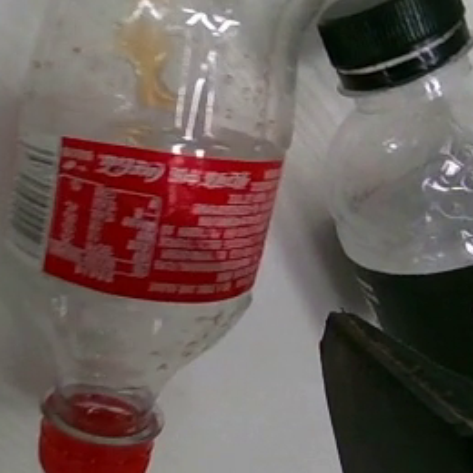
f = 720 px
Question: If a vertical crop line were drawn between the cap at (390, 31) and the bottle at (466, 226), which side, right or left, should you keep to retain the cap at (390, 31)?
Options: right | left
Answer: left

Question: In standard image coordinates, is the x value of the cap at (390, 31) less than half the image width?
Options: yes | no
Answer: no

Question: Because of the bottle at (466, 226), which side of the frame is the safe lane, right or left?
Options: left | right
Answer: left

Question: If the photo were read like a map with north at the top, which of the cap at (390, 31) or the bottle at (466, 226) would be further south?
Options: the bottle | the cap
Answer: the bottle

